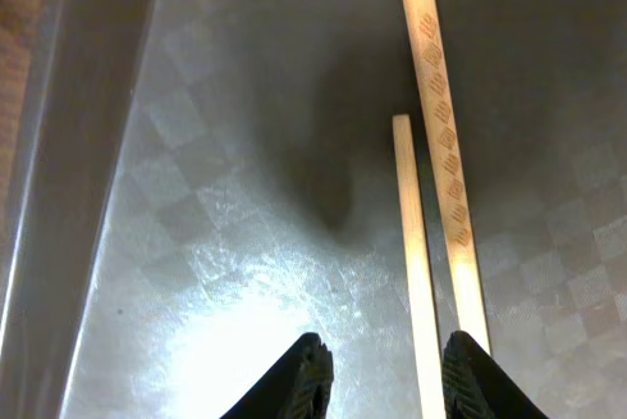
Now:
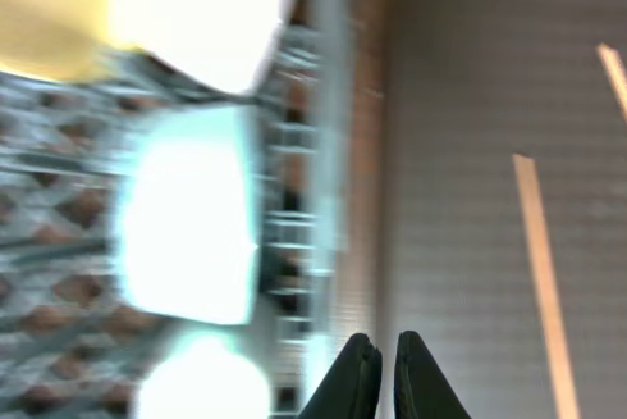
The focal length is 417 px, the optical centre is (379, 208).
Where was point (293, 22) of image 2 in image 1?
out of view
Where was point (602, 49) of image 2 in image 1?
out of view
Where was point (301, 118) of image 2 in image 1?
out of view
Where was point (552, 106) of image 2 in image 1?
out of view
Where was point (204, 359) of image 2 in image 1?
out of view
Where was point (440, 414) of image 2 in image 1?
on the gripper
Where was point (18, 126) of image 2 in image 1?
out of view
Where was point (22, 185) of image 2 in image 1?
out of view
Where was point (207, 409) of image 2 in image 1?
out of view
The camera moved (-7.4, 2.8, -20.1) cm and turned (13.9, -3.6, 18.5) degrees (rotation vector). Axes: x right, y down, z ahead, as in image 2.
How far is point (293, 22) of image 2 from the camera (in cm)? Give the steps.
Same point in image 1: out of view, so can't triangulate
Depth ≈ 29.3 cm
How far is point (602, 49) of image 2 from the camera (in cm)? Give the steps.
Same point in image 1: out of view, so can't triangulate
Depth ≈ 32.4 cm
